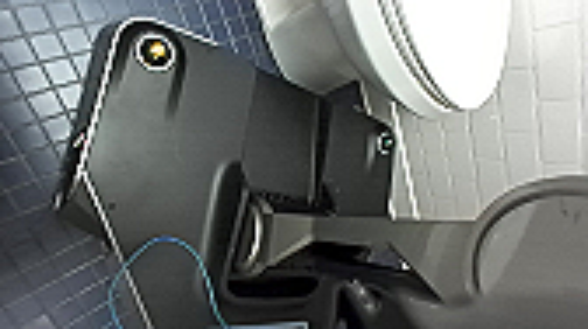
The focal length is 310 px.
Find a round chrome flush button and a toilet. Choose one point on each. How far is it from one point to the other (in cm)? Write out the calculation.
Round chrome flush button: pixel (155, 50), depth ≈ 45.7 cm
Toilet: pixel (418, 47), depth ≈ 51.8 cm
Offset across the image ≈ 41.0 cm
Depth offset = 51.8 − 45.7 = 6.1 cm
Total distance = √(offset across the image² + depth offset²) = √(41.0² + 6.1²) = 41.5 cm
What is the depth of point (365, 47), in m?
0.56
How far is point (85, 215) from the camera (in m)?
0.45
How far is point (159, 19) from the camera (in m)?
0.72
